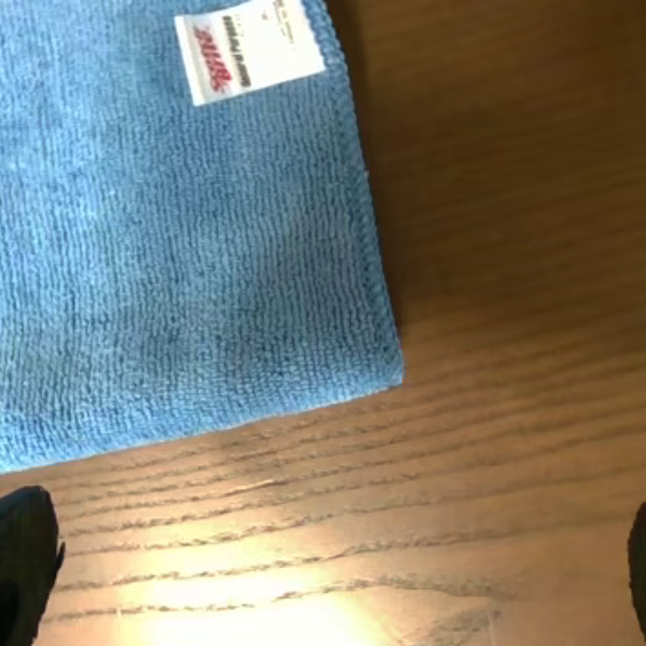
Prompt: Is the blue cloth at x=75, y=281 still farther away than 0.04 m along the line the tool tip is pointing?
Response: Yes

Prompt: Move the end effector until it points at the blue cloth — how far in each direction, sideways and vertical in metres? Round it.
Response: Left: 0.07 m and up: 0.02 m

Prompt: how far till the fingertips are even with the white tag
In metres, please. Round it.
Response: About 0.09 m

Prompt: How far vertically does the white tag sit from the gripper's forward line, in the gripper's own frame in metres? Round it.
Response: Up: 0.07 m

Prompt: Is the white tag leftwards compared to the claw?
Response: Yes

